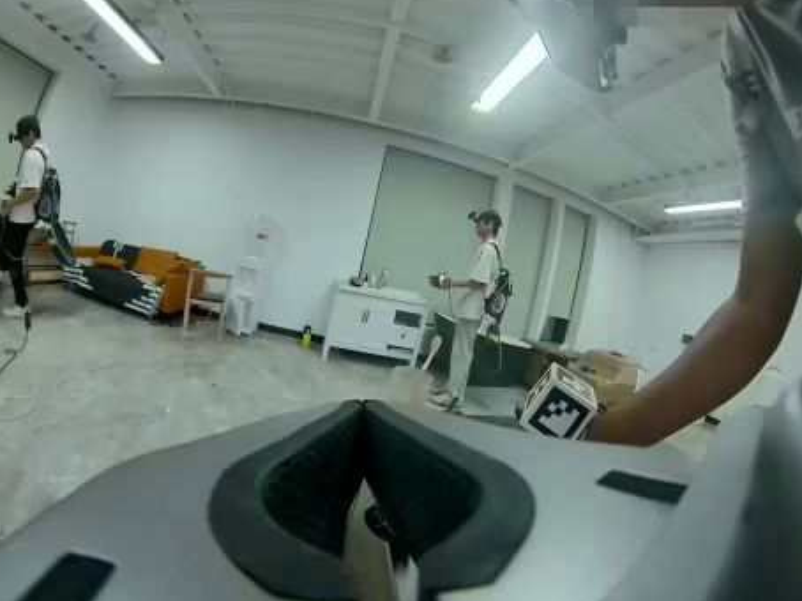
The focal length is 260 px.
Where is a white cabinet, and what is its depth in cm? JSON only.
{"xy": [378, 320], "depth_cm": 271.6}
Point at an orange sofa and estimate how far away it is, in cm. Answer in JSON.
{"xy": [140, 276], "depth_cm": 239.8}
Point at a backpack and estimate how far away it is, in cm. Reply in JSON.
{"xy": [502, 285], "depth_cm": 203.6}
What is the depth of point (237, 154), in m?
3.022
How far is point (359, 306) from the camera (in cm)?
268.2
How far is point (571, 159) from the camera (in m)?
2.823
